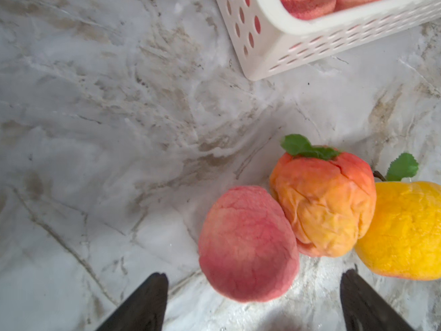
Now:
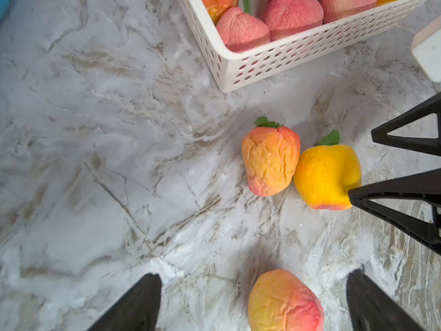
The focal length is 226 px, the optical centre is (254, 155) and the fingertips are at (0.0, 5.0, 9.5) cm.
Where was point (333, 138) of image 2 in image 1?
[409, 167]
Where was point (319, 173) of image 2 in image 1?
[404, 232]
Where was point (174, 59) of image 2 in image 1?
[173, 16]
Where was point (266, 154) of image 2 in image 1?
[330, 217]
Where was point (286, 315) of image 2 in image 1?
out of view
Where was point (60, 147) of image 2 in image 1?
out of view
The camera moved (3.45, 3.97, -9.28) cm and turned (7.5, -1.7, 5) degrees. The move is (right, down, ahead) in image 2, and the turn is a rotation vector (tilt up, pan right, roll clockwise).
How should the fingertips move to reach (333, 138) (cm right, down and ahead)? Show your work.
Same point in image 1: (409, 167)
Lens distortion: small
Corrected for the turn = (409, 167) rotated by (-7.5, 1.7, -5) degrees = (423, 183)
Parallax in x = 423 - 333 = 90 px
Pixels from centre = 423 - 254 = 169 px
Depth = (focal length * move right - pixels from centre * move ahead) / parallax = (226 * 3.45 - 169 * (-9.28)) / 90 = (779.7 - (-1568.32)) / 90 = 2348.02 / 90 = 26.1 cm
Right of the camera ≈ 9.1 cm
Down from the camera ≈ -1.8 cm
Offset = (right, down, depth) - fingertips = (9.1, -1.8, 26.1) - (0.0, 5.0, 9.5) = (9.1, -6.8, 16.6) cm
Between the fingers? no
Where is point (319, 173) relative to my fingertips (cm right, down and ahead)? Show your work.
Same point in image 1: (404, 232)
Lens distortion: small
Corrected for the turn = (404, 232) rotated by (-7.5, 1.7, -5) degrees = (430, 254)
Parallax in x = 430 - 319 = 111 px
Pixels from centre = 430 - 254 = 176 px
Depth = (focal length * move right - pixels from centre * move ahead) / parallax = (226 * 3.45 - 176 * (-9.28)) / 111 = (779.7 - (-1633.28)) / 111 = 2412.98 / 111 = 21.7 cm
Right of the camera = (x - centre x) * depth / focal length = (319 - 254) * 21.7 / 226 = 6.2 cm
Down from the camera = (y - centre y) * depth / focal length = (173 - 155) * 21.7 / 226 = 1.7 cm
Offset = (right, down, depth) - fingertips = (6.2, 1.7, 21.7) - (0.0, 5.0, 9.5) = (6.2, -3.3, 12.2) cm
Between the fingers? no
